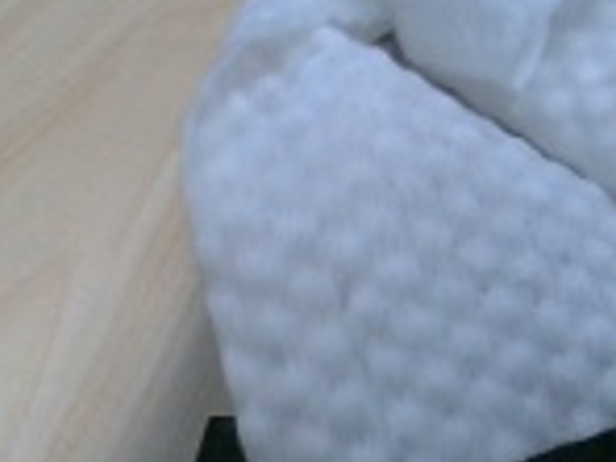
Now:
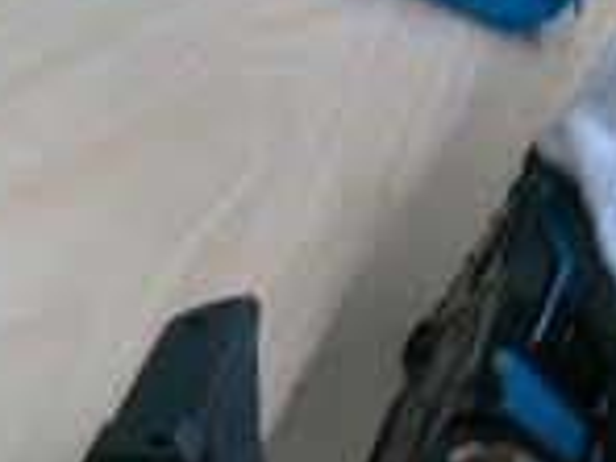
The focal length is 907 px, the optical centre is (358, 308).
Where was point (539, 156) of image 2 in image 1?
moved
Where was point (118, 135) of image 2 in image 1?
[92, 67]
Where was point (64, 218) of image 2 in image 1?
[37, 173]
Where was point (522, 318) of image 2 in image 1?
moved
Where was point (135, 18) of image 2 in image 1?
out of view
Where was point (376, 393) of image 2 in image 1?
hidden
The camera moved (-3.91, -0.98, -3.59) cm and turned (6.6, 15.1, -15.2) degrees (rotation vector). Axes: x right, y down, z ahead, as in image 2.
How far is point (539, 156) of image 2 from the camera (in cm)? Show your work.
Same point in image 1: it moved, so can't triangulate
Estimated depth ≈ 16.6 cm
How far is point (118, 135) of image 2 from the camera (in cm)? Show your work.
Same point in image 1: (92, 67)
Lens distortion: small
With the camera's turn undone = (92, 67) rotated by (-6.6, -15.1, 15.2) degrees = (-112, 56)
Parallax in x = -112 − 118 = -230 px
Pixels from centre = -112 − 358 = -470 px
Depth = (focal length × move right − pixels from centre × move ahead) ÷ parallax = (907 × (-3.91) − (-470) × (-3.59)) ÷ (-230) = (-3546.37 − 1687.3) ÷ (-230) = -5233.67 ÷ (-230) = 22.8 cm
